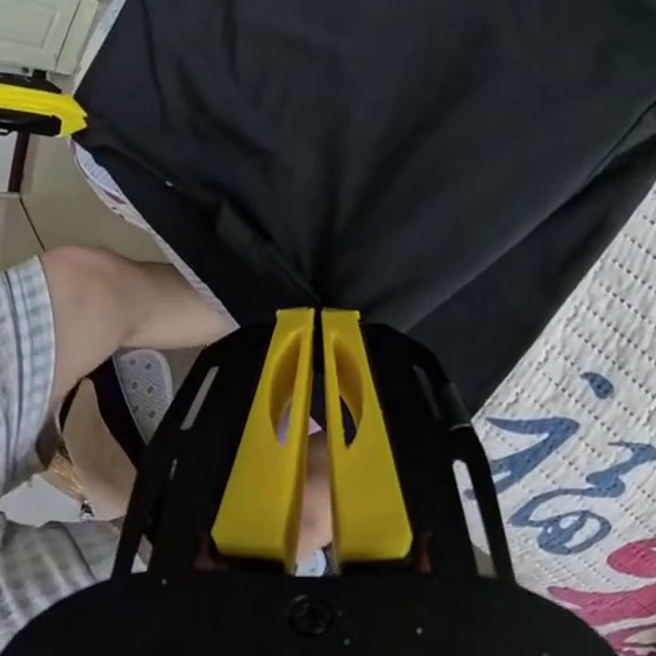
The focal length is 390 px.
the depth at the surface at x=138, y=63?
I'd say 13.1 inches.
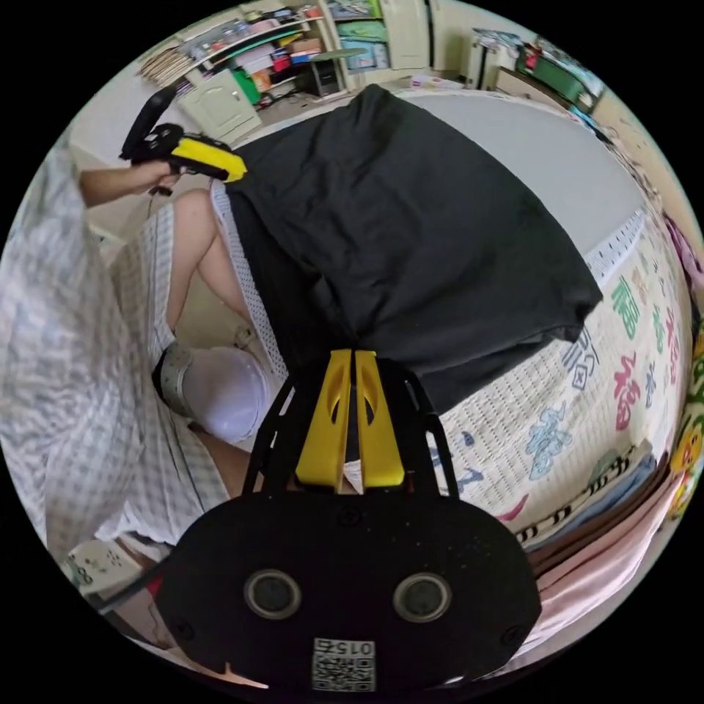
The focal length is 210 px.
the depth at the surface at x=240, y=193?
I'd say 9.9 inches.
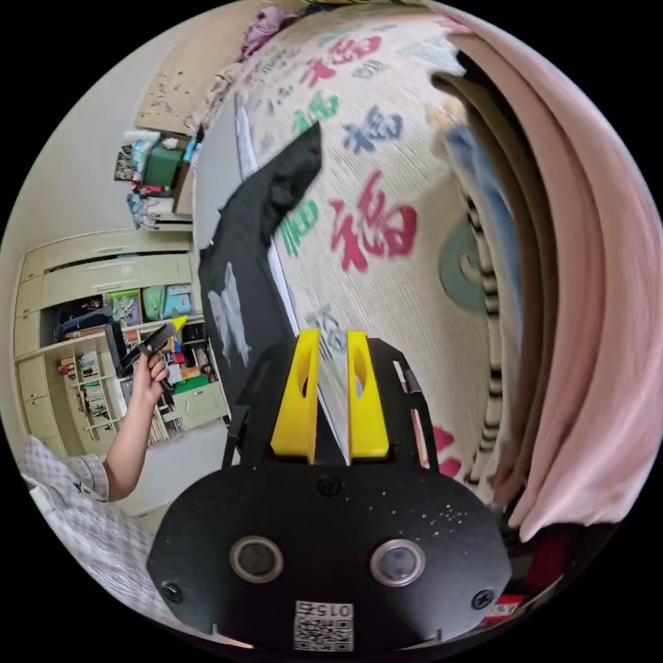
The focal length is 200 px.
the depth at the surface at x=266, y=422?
I'd say 2.7 inches.
